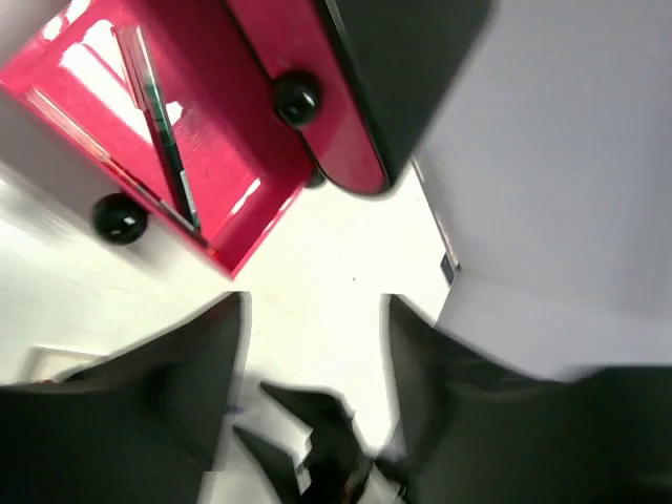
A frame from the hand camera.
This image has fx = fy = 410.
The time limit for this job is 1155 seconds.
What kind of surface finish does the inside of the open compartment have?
Smooth and glossy, with bright reflections

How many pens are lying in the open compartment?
There is one pen in the open compartment.

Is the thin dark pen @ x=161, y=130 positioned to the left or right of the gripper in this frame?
Pretty sure it's left.

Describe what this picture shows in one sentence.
A wrist camera looks past dark gripper fingers at a white surface with an open pinkish-red drawer that has a pen inside and round black knobs nearby.

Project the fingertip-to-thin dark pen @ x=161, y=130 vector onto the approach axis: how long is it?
137 millimetres from the fingertips.

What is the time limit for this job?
The time limit is 1155 seconds.

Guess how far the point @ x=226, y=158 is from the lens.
295 millimetres, roughly.

